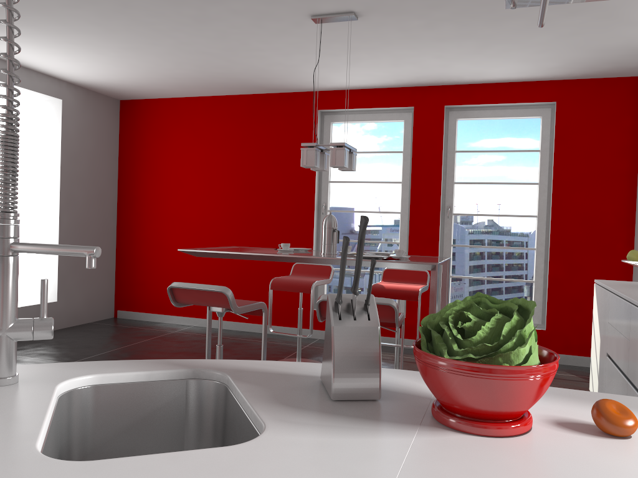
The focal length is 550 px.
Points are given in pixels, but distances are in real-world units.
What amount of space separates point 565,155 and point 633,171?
1.88 ft

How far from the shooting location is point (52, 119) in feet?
18.9

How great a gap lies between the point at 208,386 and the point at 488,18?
132 inches

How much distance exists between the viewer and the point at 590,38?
3953 millimetres

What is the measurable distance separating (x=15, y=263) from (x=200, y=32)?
351 cm

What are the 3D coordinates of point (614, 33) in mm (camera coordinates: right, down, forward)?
(2056, -1431, 3851)

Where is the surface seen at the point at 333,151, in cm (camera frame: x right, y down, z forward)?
(9, -57, 357)

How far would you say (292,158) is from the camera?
5884 millimetres

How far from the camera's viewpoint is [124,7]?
12.1 feet

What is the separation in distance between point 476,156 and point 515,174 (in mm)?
403

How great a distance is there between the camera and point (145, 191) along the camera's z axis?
648cm

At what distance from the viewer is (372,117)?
18.7ft

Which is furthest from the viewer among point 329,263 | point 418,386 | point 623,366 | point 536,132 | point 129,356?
point 536,132

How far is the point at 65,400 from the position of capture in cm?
103

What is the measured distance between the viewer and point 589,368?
194 inches

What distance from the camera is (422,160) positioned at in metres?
5.44

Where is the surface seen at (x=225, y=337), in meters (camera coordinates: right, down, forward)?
(-0.97, 1.02, 5.73)

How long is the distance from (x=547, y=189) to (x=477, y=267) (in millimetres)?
980

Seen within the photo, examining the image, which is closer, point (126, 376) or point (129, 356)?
point (126, 376)

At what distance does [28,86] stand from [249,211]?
8.06 ft

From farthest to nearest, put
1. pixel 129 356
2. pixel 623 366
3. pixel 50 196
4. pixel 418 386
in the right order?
pixel 50 196 → pixel 129 356 → pixel 623 366 → pixel 418 386

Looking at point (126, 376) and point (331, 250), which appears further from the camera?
point (331, 250)
